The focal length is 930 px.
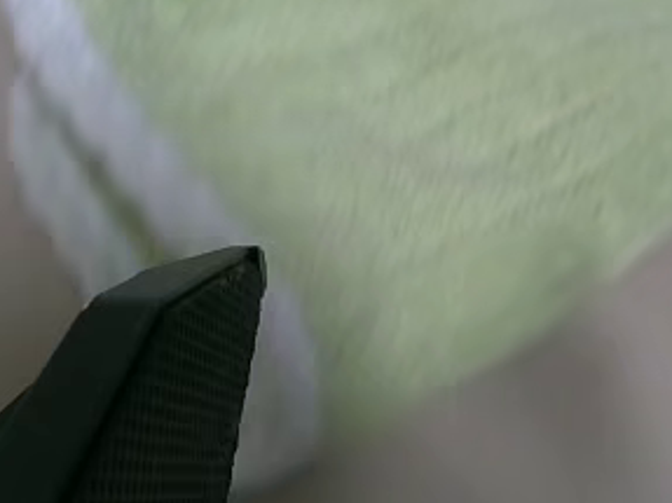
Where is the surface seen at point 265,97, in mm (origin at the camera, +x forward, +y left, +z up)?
(163, 12, 27)

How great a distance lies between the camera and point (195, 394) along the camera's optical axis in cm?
8.5

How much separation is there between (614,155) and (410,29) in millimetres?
48

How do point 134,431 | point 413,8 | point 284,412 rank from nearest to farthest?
1. point 134,431
2. point 284,412
3. point 413,8

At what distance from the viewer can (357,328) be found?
14.5 cm

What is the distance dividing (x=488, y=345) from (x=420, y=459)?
0.075ft

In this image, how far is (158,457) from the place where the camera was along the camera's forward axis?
76mm

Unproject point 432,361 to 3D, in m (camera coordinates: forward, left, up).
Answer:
(0.148, -0.016, -0.018)

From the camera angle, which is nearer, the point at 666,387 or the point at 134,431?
the point at 134,431

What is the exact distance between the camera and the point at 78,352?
75 mm

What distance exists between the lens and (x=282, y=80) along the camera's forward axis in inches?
6.53

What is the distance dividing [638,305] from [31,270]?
4.14 inches

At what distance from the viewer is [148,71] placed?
0.155 m

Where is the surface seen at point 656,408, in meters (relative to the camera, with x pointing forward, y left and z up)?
(0.158, -0.056, -0.028)

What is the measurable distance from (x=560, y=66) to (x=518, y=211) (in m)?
0.043

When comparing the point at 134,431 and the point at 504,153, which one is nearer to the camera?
the point at 134,431

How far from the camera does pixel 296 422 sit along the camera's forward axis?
136 mm

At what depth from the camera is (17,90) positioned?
15.4 centimetres

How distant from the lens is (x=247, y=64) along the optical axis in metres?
0.165

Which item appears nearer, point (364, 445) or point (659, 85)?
point (364, 445)

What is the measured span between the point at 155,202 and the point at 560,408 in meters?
0.074

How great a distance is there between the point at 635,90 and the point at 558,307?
6.0 cm

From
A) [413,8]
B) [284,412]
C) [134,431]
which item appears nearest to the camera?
[134,431]
